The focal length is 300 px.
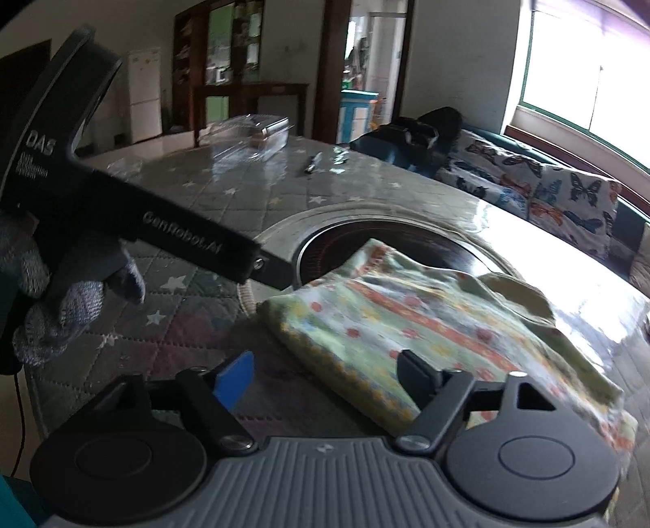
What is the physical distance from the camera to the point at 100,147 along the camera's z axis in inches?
125.83

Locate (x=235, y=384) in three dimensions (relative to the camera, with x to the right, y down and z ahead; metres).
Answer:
(-0.034, 0.039, 0.108)

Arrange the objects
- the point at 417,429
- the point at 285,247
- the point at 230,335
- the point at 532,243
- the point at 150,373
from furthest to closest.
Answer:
the point at 532,243 → the point at 285,247 → the point at 230,335 → the point at 150,373 → the point at 417,429

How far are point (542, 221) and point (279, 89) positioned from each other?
2.256 meters

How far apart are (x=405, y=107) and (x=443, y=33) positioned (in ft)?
2.259

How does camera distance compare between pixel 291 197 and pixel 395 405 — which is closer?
pixel 395 405

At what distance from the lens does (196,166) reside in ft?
1.710

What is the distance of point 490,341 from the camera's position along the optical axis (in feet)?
0.653

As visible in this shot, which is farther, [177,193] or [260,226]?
[177,193]

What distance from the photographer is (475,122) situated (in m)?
1.682

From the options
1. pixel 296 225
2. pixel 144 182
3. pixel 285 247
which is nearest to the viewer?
pixel 285 247

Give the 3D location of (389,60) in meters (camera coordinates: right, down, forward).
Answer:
(0.913, -3.093, 3.339)

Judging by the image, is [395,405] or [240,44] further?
[240,44]

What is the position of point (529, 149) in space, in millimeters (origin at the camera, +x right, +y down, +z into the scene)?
(1300, -831, 1454)

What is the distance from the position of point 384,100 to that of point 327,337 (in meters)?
4.396

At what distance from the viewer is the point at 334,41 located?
6.793ft

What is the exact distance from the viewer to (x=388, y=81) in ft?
11.561

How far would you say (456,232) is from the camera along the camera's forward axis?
390 mm

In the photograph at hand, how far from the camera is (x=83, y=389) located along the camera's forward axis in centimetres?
15.5

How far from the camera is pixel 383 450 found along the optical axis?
53 millimetres

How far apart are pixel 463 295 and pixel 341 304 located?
11.2 cm

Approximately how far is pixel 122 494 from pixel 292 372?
0.541 ft

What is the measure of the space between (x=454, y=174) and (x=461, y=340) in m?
1.638
